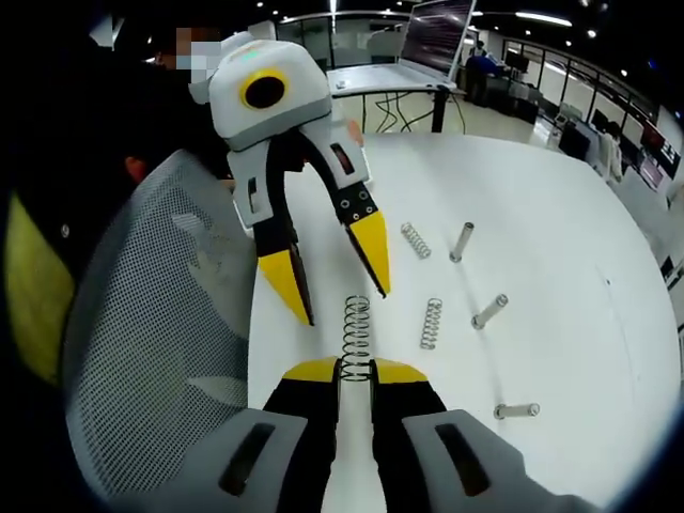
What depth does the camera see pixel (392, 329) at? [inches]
8.5 inches.
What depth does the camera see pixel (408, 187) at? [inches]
13.7 inches.
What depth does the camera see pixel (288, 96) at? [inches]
4.0 inches.
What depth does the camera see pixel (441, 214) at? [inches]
12.1 inches.
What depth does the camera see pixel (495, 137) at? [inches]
88.2 inches.
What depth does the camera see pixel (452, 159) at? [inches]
15.8 inches.
